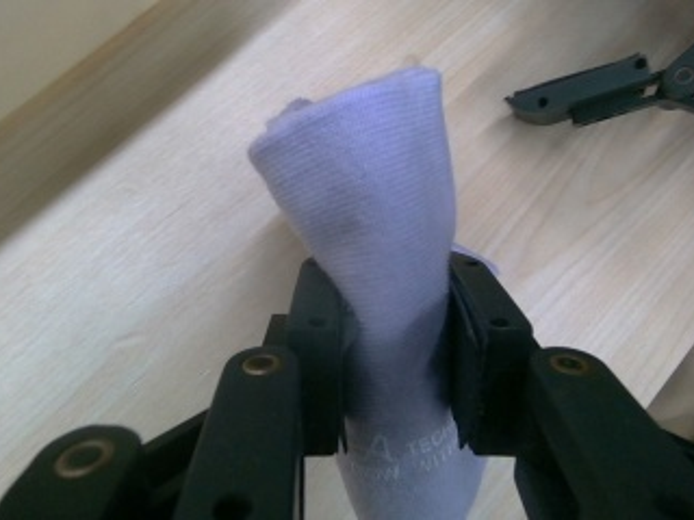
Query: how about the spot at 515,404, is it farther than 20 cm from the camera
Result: Nope.
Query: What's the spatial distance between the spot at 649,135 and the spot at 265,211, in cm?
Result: Approximately 15.3 cm.
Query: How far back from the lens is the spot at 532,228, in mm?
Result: Close to 171 mm.
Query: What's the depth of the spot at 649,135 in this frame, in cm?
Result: Approximately 18.4 cm.
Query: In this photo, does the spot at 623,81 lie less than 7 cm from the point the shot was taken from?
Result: Nope.
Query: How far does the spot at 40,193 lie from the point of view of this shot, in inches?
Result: Somewhere near 5.2 in.
